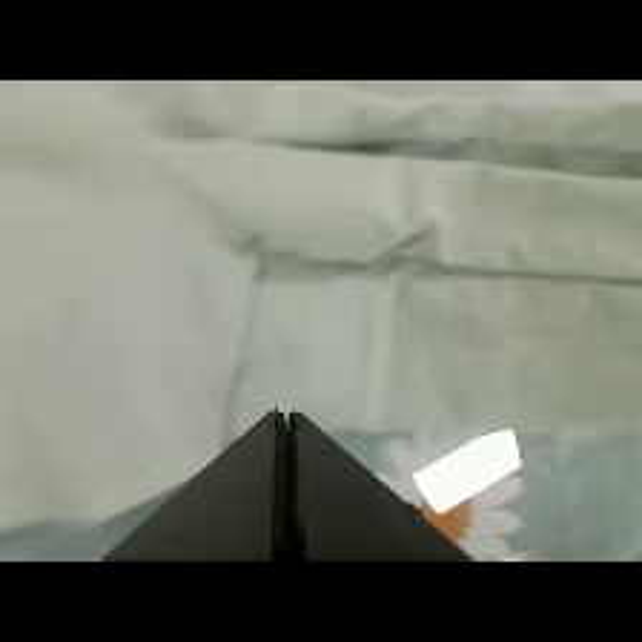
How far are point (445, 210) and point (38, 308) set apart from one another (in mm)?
213

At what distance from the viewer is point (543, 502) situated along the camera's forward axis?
1.366ft

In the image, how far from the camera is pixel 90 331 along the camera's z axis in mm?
276

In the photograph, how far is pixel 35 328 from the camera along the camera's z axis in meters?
0.265

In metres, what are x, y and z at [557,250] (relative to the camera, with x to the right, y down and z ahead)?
(0.152, -0.048, 0.404)

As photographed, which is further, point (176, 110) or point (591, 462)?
point (591, 462)

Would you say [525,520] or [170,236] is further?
[525,520]

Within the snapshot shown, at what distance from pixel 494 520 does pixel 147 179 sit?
27.0 cm

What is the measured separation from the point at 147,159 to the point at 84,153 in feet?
0.086

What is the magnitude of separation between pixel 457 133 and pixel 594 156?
0.111 meters

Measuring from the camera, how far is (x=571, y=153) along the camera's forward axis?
41.3 cm

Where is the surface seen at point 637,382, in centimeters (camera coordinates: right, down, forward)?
(22.0, 3.3, 44.6)

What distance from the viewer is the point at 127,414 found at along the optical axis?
285mm

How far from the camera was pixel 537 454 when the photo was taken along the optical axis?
0.411 meters

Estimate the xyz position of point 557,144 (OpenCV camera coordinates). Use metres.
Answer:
(0.153, -0.111, 0.407)

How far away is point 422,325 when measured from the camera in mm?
364

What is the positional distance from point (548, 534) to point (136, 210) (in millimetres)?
312

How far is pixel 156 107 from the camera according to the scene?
286mm

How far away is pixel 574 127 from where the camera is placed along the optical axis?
0.413m

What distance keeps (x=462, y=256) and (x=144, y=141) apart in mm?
180
